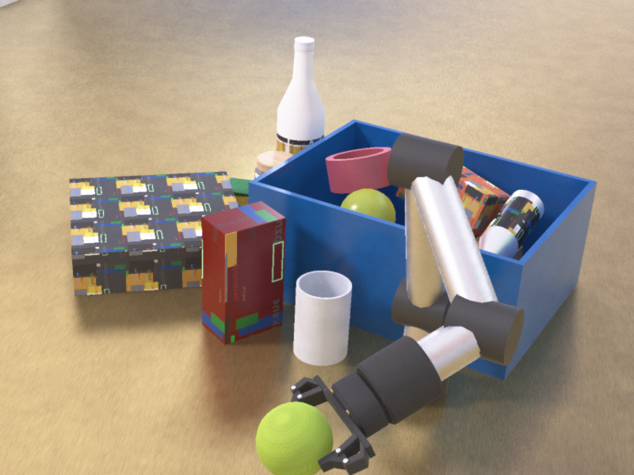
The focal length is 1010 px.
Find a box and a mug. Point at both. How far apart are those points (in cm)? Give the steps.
Box: at (242, 271), depth: about 131.0 cm
Mug: at (322, 317), depth: about 128.0 cm
Offset in the image plane: about 11.7 cm
Depth offset = 131.0 - 128.0 = 3.0 cm
Straight-line distance = sqrt(offset in the image plane^2 + depth offset^2) = sqrt(11.7^2 + 3.0^2) = 12.1 cm
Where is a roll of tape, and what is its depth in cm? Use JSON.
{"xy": [358, 169], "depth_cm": 144.5}
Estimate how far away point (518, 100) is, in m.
2.247
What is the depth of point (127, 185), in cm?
160.9
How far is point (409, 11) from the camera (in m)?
2.863
